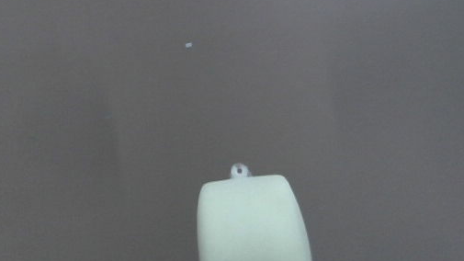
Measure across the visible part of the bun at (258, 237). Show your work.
True size ≈ 3.3 cm
Edges: (197, 243), (307, 233)
Size in pixels = √((307 - 197)² + (243 - 233)²) = 110 px
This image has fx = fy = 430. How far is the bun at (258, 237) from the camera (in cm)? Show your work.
Depth = focal length · true size / size in pixels = 430 · 3.3 / 110 = 12.9 cm
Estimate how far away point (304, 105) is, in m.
0.295
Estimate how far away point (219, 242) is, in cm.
12.4
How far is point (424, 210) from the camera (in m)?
0.287
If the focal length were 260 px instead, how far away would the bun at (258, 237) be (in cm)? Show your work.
Depth = focal length · true size / size in pixels = 260 · 3.3 / 110 = 7.8 cm
